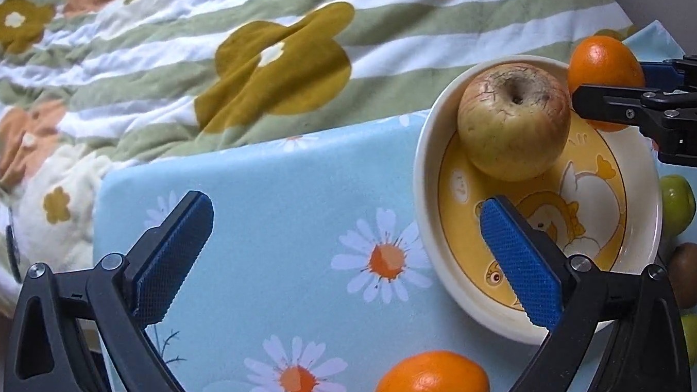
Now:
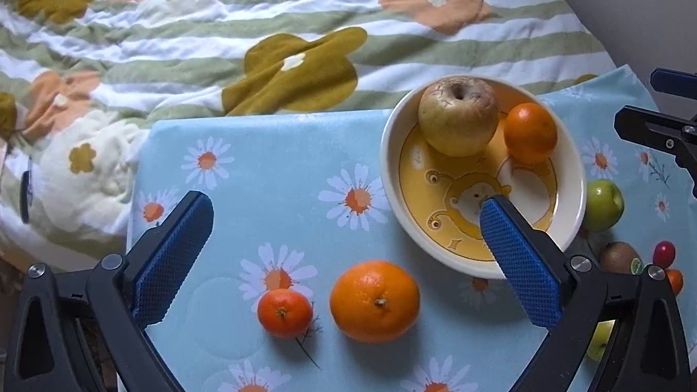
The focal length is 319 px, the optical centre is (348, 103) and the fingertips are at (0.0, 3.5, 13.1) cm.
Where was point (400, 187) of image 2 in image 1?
[443, 233]
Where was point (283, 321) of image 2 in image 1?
out of view
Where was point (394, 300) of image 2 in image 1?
out of view
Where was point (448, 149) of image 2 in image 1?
[509, 175]
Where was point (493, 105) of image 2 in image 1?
[565, 107]
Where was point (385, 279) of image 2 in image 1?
[446, 384]
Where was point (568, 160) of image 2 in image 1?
[637, 157]
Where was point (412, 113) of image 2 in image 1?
[448, 123]
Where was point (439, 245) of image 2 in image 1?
[502, 306]
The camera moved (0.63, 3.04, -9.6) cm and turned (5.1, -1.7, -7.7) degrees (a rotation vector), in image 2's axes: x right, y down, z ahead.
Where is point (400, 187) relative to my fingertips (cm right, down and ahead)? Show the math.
In image 1: (443, 233)
Lens distortion: too large to triangulate
Estimated depth ≈ 25.5 cm
Right of the camera ≈ 4.2 cm
Down from the camera ≈ 7.0 cm
From the fingertips = (right, down, depth) - fingertips = (4.2, 7.0, 25.5) - (0.0, 3.5, 13.1) = (4.2, 3.5, 12.4) cm
Between the fingers? no
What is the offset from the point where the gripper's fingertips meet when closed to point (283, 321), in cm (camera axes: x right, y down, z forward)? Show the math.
In image 1: out of view, so can't triangulate
Estimated depth ≈ 17.1 cm
Right of the camera ≈ -4.3 cm
Down from the camera ≈ 14.4 cm
From the fingertips = (right, down, depth) - fingertips = (-4.3, 14.4, 17.1) - (0.0, 3.5, 13.1) = (-4.3, 10.9, 4.0) cm
Between the fingers? no
